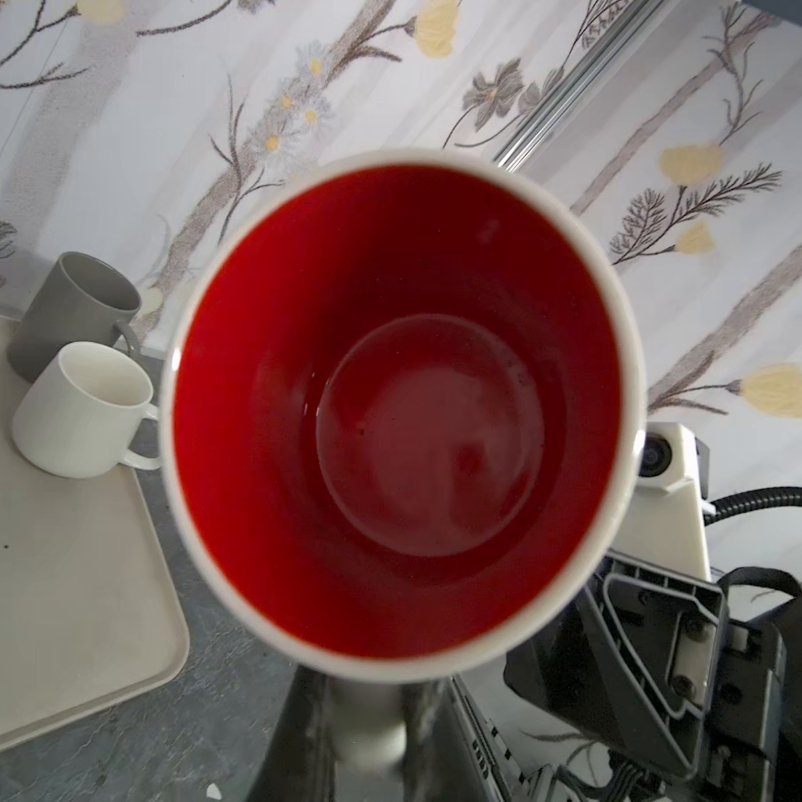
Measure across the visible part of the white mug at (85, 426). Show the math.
Physical span: about 11.5 cm
Edges: (75, 342), (91, 476)
Apparent span = sqrt((91 - 75)^2 + (476 - 342)^2) = 135 px
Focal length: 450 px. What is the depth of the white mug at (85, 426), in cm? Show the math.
Distance from the camera = focal length * physical span / apparent span = 450 * 11.5 / 135 = 38.3 cm
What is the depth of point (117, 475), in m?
0.45
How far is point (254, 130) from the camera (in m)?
0.56
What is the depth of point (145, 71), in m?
0.46
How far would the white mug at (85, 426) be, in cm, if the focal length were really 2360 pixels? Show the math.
Distance from the camera = focal length * physical span / apparent span = 2360 * 11.5 / 135 = 201.0 cm
